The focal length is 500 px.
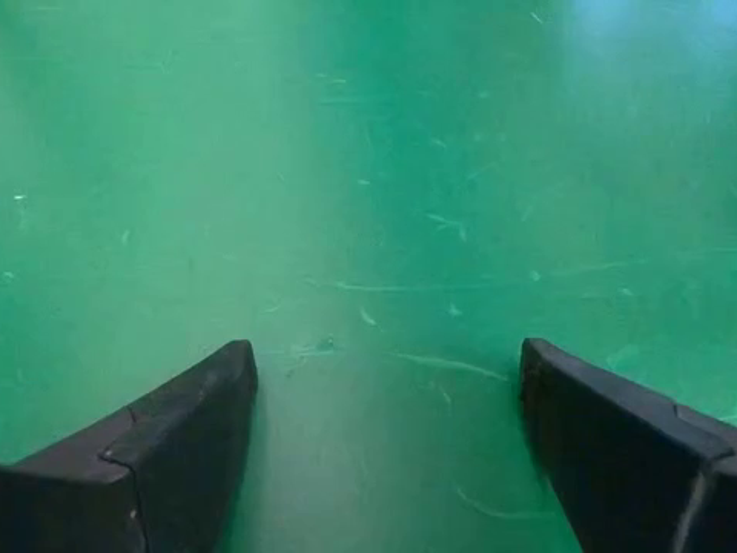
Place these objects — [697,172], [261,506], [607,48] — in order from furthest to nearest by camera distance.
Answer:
[607,48]
[697,172]
[261,506]

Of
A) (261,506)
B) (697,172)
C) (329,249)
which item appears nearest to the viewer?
(261,506)

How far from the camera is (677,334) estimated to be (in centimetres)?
11.7

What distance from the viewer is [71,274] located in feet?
0.38

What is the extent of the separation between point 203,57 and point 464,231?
0.11 metres

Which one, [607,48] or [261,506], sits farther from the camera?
[607,48]

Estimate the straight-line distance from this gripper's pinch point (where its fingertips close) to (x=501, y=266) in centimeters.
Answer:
3.9

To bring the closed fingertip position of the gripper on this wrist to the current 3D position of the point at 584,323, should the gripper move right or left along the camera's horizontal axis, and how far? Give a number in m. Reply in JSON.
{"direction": "right", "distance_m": 0.046}

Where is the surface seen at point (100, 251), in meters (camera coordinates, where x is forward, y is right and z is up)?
(0.120, -0.068, 0.006)

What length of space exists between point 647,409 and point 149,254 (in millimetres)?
109

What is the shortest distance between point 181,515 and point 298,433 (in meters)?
0.03

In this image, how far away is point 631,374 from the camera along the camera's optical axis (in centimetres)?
11.2

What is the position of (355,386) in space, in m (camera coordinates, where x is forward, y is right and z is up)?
(0.105, -0.003, -0.023)

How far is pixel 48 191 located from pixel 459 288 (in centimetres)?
11.4

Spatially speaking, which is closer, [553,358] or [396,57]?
[553,358]

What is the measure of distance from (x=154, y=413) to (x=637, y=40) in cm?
20.6

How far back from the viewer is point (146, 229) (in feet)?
0.41

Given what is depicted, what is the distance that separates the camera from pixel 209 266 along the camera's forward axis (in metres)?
0.12

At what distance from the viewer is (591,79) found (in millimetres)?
172

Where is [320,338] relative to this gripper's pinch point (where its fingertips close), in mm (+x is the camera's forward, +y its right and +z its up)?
(1, -15, 5)

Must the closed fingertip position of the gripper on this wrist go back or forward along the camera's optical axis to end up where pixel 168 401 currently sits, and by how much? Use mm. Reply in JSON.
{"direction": "back", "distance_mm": 36}

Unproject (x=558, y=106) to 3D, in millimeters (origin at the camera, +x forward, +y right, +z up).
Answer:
(162, 60, 54)

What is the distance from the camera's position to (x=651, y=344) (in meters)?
0.12

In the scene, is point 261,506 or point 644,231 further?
point 644,231

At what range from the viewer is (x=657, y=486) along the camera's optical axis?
0.07m

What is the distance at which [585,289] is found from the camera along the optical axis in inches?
4.81

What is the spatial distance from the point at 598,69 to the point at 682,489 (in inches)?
6.07
